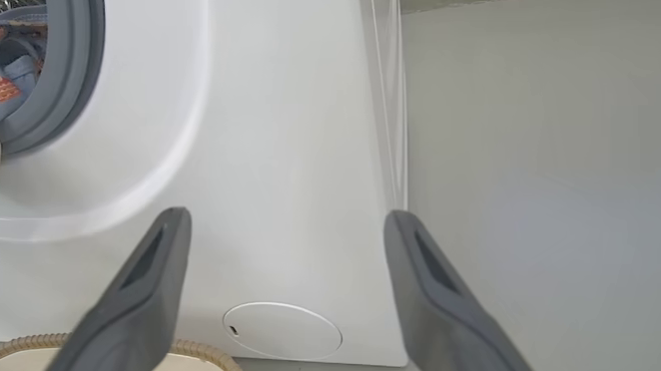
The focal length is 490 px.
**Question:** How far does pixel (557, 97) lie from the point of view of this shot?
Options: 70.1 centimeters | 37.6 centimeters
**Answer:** 70.1 centimeters

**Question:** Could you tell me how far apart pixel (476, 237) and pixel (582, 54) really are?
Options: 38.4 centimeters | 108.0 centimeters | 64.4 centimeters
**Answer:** 38.4 centimeters

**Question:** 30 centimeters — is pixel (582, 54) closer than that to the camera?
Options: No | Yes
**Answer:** No

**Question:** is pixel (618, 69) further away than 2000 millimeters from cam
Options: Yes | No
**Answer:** No

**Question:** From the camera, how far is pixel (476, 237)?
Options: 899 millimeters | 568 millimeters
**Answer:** 568 millimeters

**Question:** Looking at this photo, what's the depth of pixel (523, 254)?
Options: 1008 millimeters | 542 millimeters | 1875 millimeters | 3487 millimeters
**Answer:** 542 millimeters

